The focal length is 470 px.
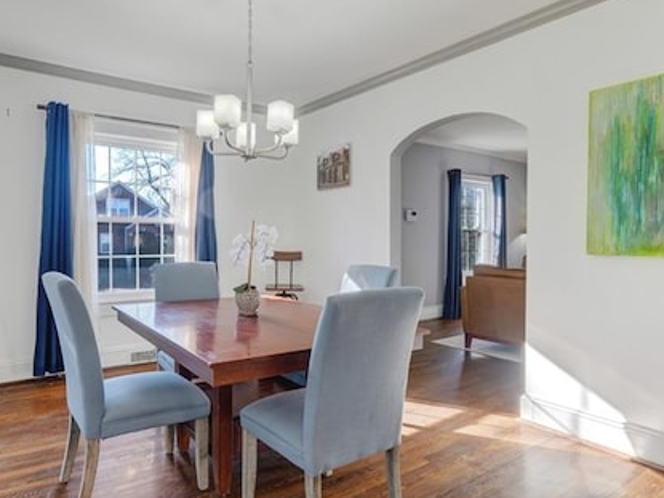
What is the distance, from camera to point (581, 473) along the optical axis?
7.86 ft

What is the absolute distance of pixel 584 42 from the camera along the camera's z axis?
273 centimetres

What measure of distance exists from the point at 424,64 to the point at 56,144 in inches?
118

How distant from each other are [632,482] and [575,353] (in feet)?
2.35

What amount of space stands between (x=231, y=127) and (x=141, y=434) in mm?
1856

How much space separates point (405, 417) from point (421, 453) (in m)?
0.50

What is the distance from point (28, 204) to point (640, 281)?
14.0 ft

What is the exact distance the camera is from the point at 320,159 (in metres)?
4.84

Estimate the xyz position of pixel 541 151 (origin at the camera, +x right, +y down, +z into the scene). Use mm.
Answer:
(1291, -605, 2945)

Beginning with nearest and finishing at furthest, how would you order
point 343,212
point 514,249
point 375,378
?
point 375,378, point 343,212, point 514,249

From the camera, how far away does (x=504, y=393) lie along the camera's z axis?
3512 millimetres

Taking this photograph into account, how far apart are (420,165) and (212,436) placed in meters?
4.97

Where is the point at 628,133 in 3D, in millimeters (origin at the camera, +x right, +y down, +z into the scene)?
(1546, -605, 2515)

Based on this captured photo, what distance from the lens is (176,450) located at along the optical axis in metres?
2.52

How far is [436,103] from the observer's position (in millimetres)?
3615

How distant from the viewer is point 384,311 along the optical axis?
5.43 ft

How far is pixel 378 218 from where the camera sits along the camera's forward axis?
4214 mm

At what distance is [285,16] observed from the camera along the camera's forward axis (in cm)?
293

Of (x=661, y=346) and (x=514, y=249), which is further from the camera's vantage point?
(x=514, y=249)

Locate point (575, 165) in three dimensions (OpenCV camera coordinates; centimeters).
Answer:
(141, -49, 278)

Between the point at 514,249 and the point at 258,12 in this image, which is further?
the point at 514,249

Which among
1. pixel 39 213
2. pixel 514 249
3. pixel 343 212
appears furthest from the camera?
pixel 514 249

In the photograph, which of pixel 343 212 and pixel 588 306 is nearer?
pixel 588 306
